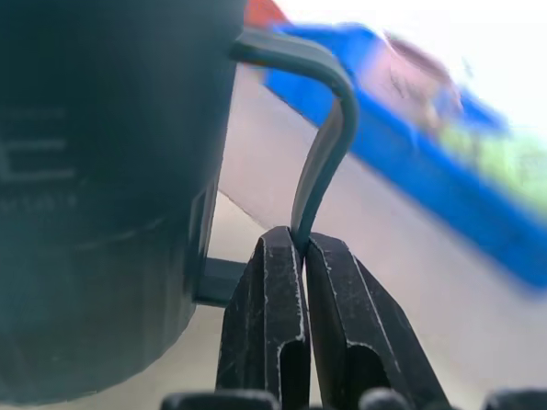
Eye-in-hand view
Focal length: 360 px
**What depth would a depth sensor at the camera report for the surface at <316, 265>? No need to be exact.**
78 millimetres

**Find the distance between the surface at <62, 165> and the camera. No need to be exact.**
66 millimetres

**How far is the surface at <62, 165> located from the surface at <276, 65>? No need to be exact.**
43 millimetres

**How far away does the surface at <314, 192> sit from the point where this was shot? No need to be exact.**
80 millimetres

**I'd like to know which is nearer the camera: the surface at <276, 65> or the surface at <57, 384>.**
The surface at <276, 65>

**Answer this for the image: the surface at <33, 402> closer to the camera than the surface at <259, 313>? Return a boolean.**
False

